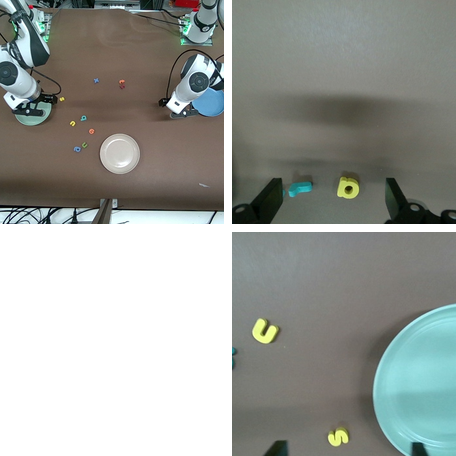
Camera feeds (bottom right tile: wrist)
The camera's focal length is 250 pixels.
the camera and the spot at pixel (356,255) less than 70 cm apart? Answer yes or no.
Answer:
yes
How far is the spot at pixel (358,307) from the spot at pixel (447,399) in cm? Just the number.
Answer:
15.4
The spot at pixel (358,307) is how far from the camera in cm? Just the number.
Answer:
28.7
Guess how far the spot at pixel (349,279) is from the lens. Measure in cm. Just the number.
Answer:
28.3
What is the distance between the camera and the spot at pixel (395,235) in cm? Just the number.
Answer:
27.1
